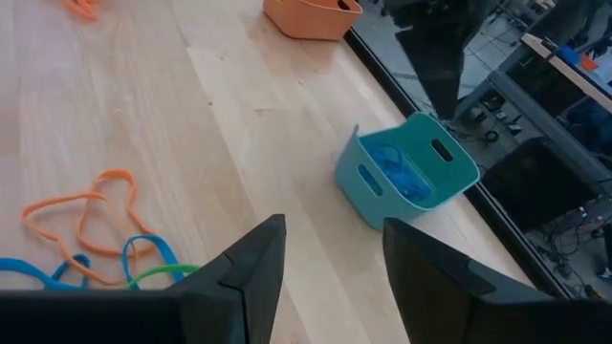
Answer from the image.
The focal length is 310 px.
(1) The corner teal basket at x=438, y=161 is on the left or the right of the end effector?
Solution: Right
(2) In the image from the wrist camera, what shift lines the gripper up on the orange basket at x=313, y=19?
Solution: Left by 0.4 cm, up by 10.8 cm
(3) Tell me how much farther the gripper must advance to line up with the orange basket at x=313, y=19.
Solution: Approx. 40.6 cm
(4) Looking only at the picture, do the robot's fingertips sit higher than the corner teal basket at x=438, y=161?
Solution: No
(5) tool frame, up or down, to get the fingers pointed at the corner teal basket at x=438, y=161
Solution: Down
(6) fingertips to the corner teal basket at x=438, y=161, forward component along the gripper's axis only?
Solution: Approx. 26.0 cm
